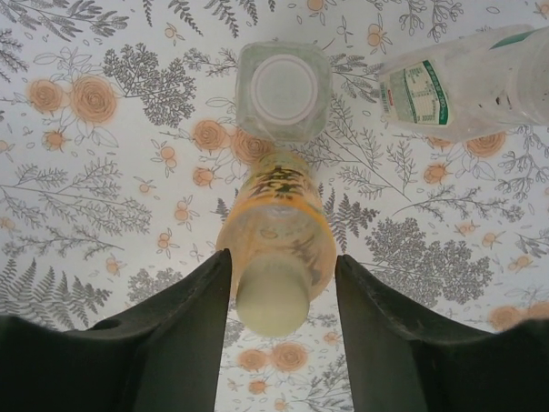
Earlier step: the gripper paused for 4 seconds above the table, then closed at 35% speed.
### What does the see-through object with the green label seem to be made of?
It seems to be made of clear plastic.

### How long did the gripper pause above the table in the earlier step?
4 seconds

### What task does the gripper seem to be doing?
Grasping a capped bottle

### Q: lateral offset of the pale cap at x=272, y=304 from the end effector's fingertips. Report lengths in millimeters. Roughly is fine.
left: 4

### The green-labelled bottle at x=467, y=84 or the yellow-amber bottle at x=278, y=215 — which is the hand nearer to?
yellow-amber bottle

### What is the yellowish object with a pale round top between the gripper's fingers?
It is a bottle with a cap.

